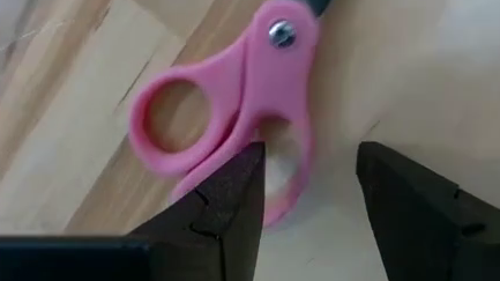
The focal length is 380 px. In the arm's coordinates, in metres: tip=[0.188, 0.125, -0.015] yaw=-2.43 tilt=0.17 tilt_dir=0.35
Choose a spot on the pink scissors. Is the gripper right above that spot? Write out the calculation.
Pink scissors: at (244, 104)
Going straight down, the gripper lands at: (316, 155)
Gap right in the image ≈ -0.018 m
Gap up in the image ≈ 0.018 m
Image right, in the arm's axes = (cos(yaw), sin(yaw)) = (cos(-2.43), sin(-2.43)) = (-0.757, -0.653)
Image up, in the arm's axes = (-sin(yaw), cos(yaw)) = (0.653, -0.757)
Move = gap right × image right + gap up × image up = -0.018 × (-0.757, -0.653) + 0.018 × (0.653, -0.757) = (0.025, -0.002) m
Goal = tip + move = (0.188, 0.125) + (0.025, -0.002) = (0.213, 0.123) m
Distance to move = √(0.025² + (-0.002)²) = 0.025 m
Lined up (within 0.02 m)? 0.025 ≥ 0.02, so no
